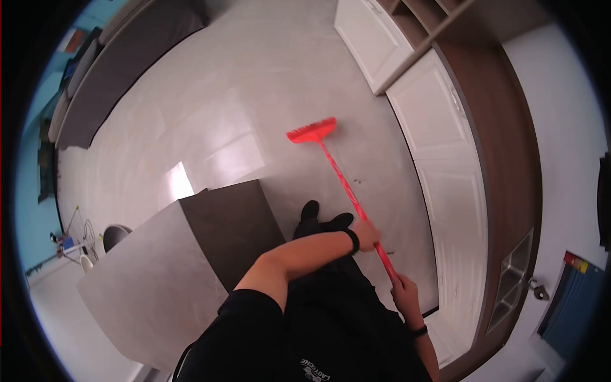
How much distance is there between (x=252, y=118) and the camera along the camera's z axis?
1.259 metres

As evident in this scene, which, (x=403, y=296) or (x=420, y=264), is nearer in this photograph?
(x=403, y=296)

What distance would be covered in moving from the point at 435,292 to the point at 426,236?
60.8cm

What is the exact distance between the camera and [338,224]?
139.1 cm

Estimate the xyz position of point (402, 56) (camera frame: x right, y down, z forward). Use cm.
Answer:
(44.3, -72.6, 70.2)

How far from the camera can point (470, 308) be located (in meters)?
0.875

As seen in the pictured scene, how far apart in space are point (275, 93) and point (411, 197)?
4.138ft

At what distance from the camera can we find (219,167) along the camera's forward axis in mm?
1330

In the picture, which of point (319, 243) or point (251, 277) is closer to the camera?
point (251, 277)

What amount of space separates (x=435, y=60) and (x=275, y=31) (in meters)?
1.264

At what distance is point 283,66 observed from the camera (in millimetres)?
1189

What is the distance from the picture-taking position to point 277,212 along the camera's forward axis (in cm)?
131.2

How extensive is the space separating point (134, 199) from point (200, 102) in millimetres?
1136

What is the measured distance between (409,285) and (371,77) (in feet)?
4.258

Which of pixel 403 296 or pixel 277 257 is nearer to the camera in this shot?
pixel 277 257

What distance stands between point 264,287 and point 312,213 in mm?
1085

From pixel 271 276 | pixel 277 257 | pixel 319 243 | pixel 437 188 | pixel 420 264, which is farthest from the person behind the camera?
pixel 420 264

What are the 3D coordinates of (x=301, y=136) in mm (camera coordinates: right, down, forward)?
(-72, -391, 1133)

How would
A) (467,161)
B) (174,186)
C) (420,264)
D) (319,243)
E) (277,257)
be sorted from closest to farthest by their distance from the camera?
(277,257)
(319,243)
(467,161)
(174,186)
(420,264)

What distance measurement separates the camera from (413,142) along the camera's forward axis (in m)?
1.122

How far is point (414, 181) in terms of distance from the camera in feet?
4.324

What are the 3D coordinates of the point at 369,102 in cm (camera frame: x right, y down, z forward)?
(40.8, -72.4, 126.5)

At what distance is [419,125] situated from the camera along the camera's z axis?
0.976m
